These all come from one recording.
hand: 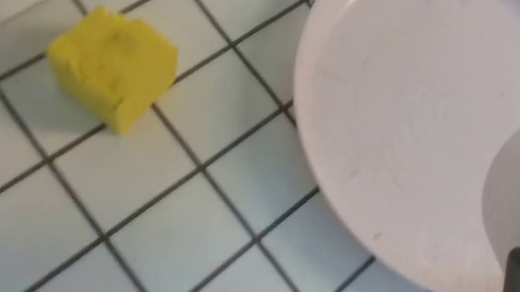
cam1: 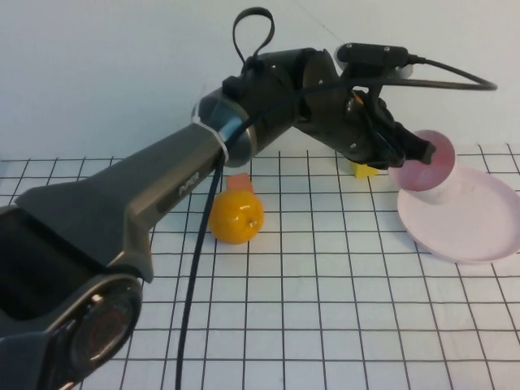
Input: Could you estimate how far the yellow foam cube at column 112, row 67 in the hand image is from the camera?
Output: Approx. 25.1 cm
